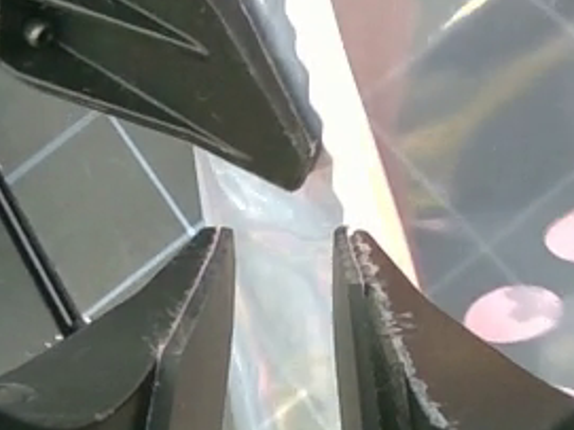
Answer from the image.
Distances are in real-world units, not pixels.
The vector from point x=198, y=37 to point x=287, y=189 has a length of 0.042 m.
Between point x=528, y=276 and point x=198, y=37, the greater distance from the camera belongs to point x=528, y=276.
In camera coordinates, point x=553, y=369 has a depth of 0.350 m.
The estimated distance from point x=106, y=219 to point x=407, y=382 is 0.388 m.
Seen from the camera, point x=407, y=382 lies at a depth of 0.082 m.
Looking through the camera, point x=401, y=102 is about 0.391 m away.
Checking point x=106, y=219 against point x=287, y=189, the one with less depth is point x=287, y=189.
